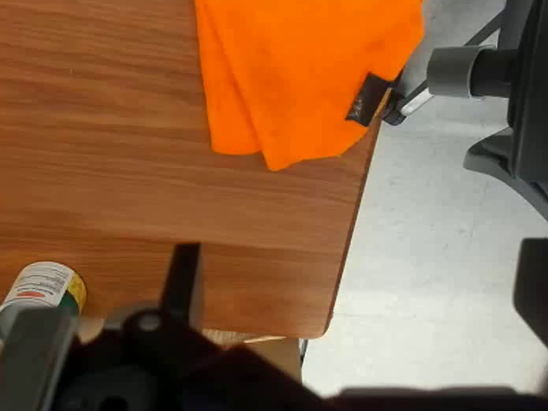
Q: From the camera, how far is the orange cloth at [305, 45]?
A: around 42.2 cm
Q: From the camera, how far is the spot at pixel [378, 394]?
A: around 9.9 cm
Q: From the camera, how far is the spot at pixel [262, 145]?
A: around 45.5 cm
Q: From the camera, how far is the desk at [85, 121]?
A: around 45.3 cm
